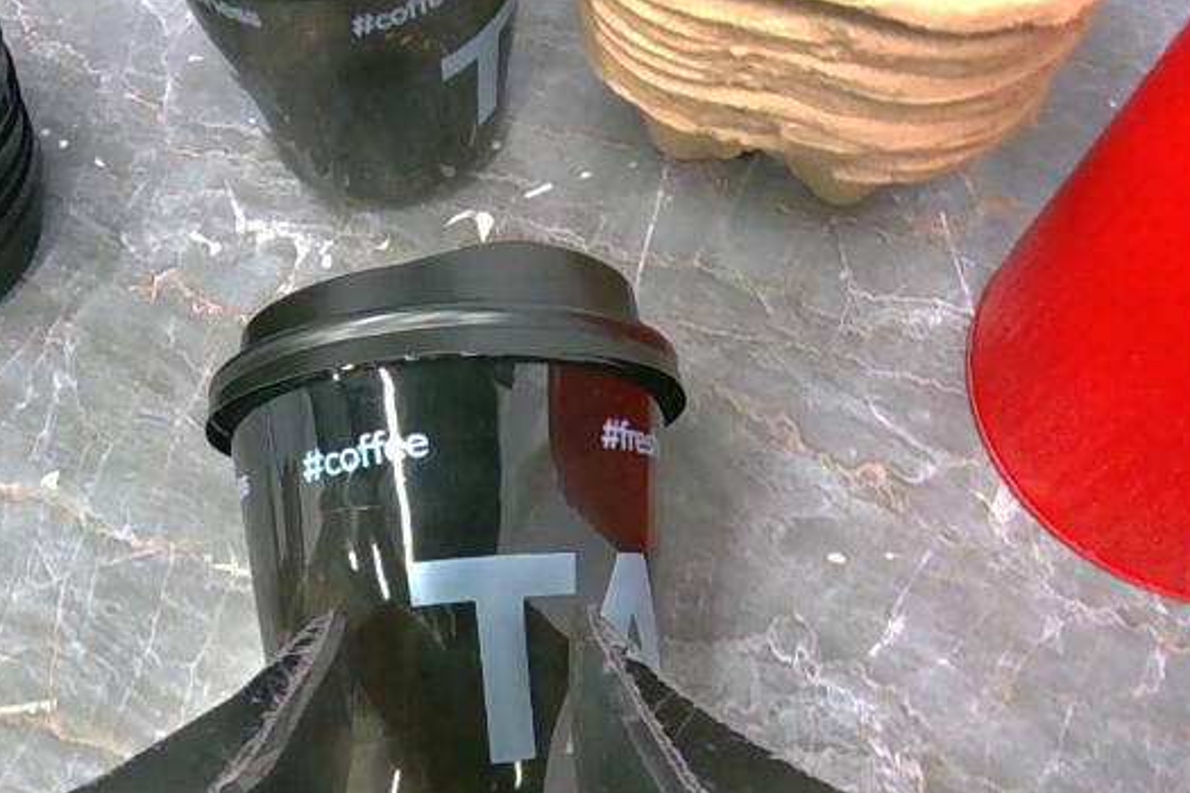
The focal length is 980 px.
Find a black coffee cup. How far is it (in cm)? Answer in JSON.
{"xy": [445, 397], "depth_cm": 15.1}
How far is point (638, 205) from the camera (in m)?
0.26
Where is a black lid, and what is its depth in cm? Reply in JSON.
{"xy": [513, 297], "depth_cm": 15.3}
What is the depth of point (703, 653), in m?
0.22
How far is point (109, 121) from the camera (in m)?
0.28
